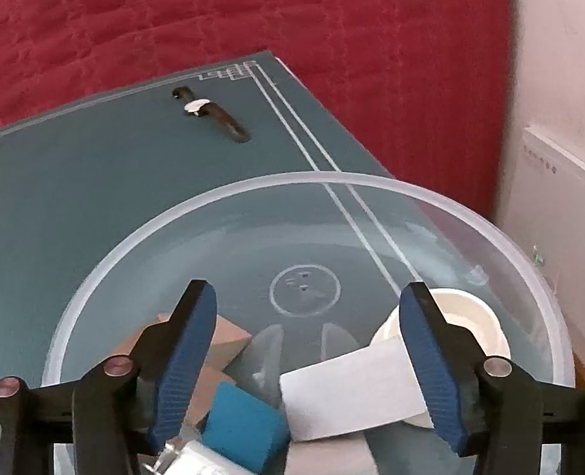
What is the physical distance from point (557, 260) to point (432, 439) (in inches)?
30.60

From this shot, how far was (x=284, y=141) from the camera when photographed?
345 mm

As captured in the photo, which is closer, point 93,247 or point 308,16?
point 93,247

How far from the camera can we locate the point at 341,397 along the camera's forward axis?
0.137 meters

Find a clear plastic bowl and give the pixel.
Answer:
[238,199]

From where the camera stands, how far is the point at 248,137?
0.352 m

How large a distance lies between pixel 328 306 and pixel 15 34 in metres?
0.605

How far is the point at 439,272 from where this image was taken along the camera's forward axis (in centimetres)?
20.8

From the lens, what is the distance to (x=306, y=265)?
22.7 centimetres

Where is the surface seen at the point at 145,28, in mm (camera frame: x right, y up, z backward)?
(-221, 300, -501)

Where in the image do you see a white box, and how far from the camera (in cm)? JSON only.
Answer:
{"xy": [342, 386], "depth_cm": 13.8}

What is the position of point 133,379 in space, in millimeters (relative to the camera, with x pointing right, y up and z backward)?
(-33, -31, -77)

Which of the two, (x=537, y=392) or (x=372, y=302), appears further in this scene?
(x=372, y=302)

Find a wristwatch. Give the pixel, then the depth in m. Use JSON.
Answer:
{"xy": [209, 112], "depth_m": 0.374}

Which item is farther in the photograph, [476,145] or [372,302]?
[476,145]

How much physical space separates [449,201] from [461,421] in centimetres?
15.7

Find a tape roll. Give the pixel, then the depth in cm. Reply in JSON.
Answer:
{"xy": [465, 315], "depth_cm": 16.4}

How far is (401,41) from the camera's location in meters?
0.604

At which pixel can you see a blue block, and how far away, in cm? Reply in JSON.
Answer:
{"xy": [245, 432], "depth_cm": 14.1}

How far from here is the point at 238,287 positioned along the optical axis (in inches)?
8.66

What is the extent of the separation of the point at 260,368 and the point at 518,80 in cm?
81.6

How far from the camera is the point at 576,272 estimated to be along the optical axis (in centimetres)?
67.5
